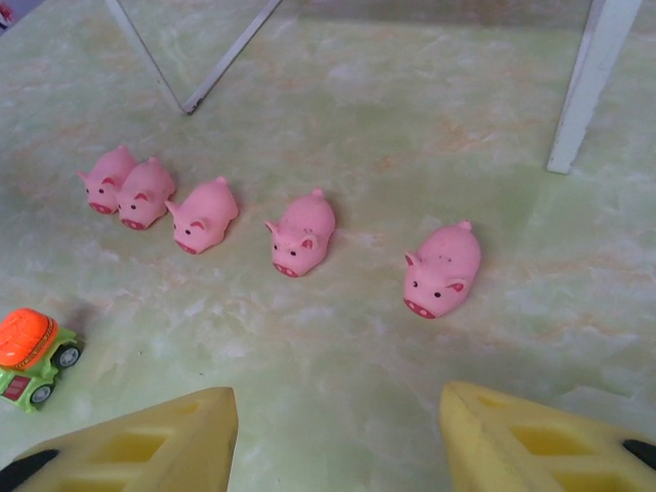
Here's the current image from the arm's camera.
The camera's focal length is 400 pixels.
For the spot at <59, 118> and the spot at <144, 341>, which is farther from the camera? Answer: the spot at <59, 118>
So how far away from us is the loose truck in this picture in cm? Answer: 21.0 cm
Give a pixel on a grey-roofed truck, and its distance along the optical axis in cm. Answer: no grey-roofed truck in view
